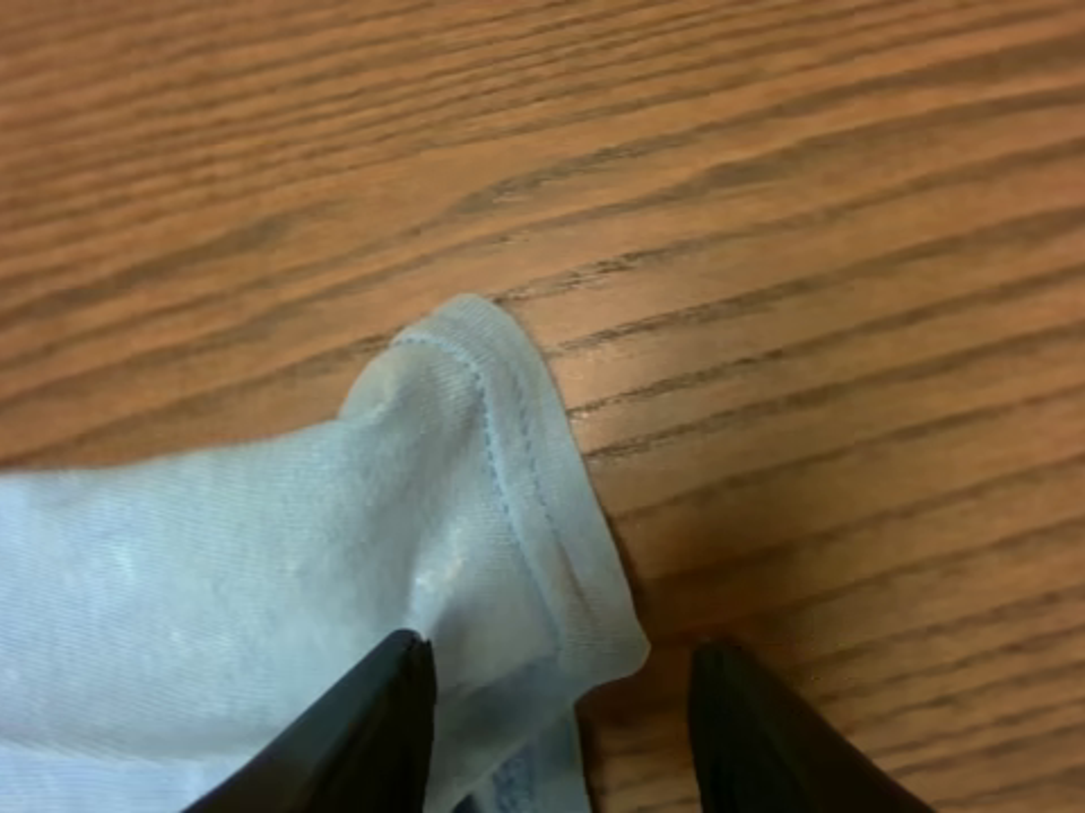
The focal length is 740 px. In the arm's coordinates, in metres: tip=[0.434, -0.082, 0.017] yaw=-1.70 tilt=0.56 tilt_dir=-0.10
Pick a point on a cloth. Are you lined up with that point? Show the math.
Cloth: at (109, 617)
Going straight down, the gripper lands at: (560, 641)
Error right in the image ≈ -0.077 m
Error up in the image ≈ 0.002 m
Image right, in the arm's axes = (cos(yaw), sin(yaw)) = (cos(-1.70), sin(-1.70)) = (-0.129, -0.992)
Image up, in the arm's axes = (-sin(yaw), cos(yaw)) = (0.992, -0.129)
Move = error right × image right + error up × image up = -0.077 × (-0.129, -0.992) + 0.002 × (0.992, -0.129) = (0.012, 0.076) m
Target = tip + move = (0.434, -0.082) + (0.012, 0.076) = (0.446, -0.006) m
Distance to move = √(0.012² + 0.076²) = 0.077 m
Lined up (within 0.02 m)? 0.077 ≥ 0.02, so no
